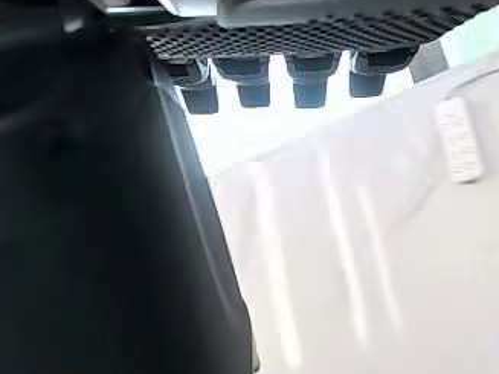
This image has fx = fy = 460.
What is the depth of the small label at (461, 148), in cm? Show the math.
True size ≈ 15.8 cm
Edge pixels: (448, 99), (470, 182)
Apparent size = √((470 - 448)² + (182 - 99)²) = 86 px
Depth = focal length × true size / apparent size = 460 × 15.8 / 86 = 84.5 cm
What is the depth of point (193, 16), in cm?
6.0
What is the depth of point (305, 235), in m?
0.890
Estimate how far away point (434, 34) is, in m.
0.078
